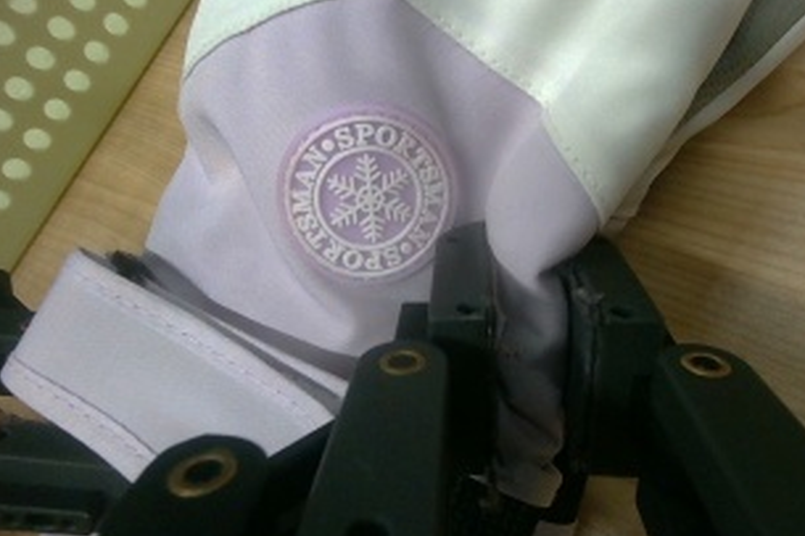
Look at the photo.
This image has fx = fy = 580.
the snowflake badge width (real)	2.7 centimetres
